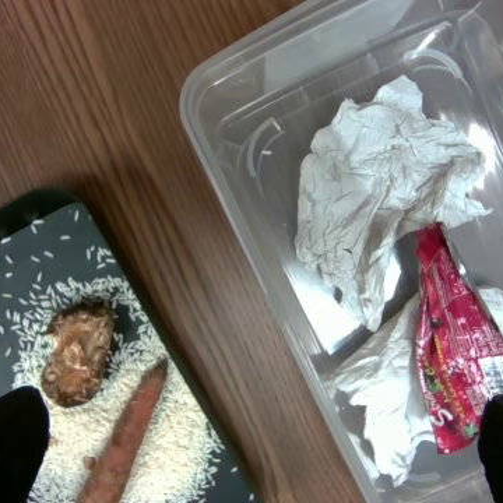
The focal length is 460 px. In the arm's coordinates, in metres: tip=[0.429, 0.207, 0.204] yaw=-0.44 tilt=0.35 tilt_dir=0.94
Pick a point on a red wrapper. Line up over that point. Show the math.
Red wrapper: pixel (470, 370)
Where the gripper would land: (242, 267)
Offset right in the picture: about 0.136 m
Offset up in the picture: about -0.057 m
Picture right, in the arm's axes = (cos(yaw), sin(yaw)) = (cos(-0.44), sin(-0.44)) = (0.905, -0.426)
Picture up, in the arm's axes = (-sin(yaw), cos(yaw)) = (0.426, 0.905)
Move = offset right * picture right + offset up * picture up = 0.136 * (0.905, -0.426) + (-0.057) * (0.426, 0.905) = (0.099, -0.110) m
Goal = tip + move = (0.429, 0.207) + (0.099, -0.110) = (0.528, 0.097) m
Distance to move = sqrt(0.099^2 + (-0.110)^2) = 0.148 m
Lined up before moving (within 0.02 m)? 0.148 >= 0.02, so no
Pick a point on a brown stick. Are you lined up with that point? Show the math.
Brown stick: pixel (106, 481)
Where the gripper would land: (242, 267)
Offset right in the picture: about -0.087 m
Offset up in the picture: about -0.134 m
Picture right, in the arm's axes = (cos(yaw), sin(yaw)) = (cos(-0.44), sin(-0.44)) = (0.905, -0.426)
Picture up, in the arm's axes = (-sin(yaw), cos(yaw)) = (0.426, 0.905)
Move = offset right * picture right + offset up * picture up = -0.087 * (0.905, -0.426) + (-0.134) * (0.426, 0.905) = (-0.136, -0.084) m
Goal = tip + move = (0.429, 0.207) + (-0.136, -0.084) = (0.293, 0.123) m
Distance to move = sqrt((-0.136)^2 + (-0.084)^2) = 0.160 m
Lined up (within 0.02 m)? 0.160 >= 0.02, so no
